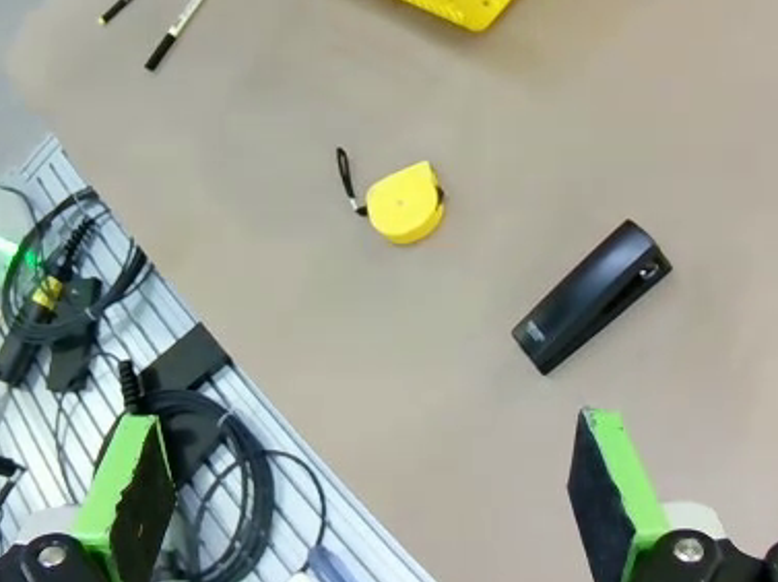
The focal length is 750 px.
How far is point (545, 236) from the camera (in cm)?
55.2
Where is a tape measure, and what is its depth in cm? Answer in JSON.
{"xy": [403, 207], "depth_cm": 59.0}
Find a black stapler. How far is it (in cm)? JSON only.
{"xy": [628, 265], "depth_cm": 46.4}
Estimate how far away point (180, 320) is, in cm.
85.2
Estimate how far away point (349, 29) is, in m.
0.748
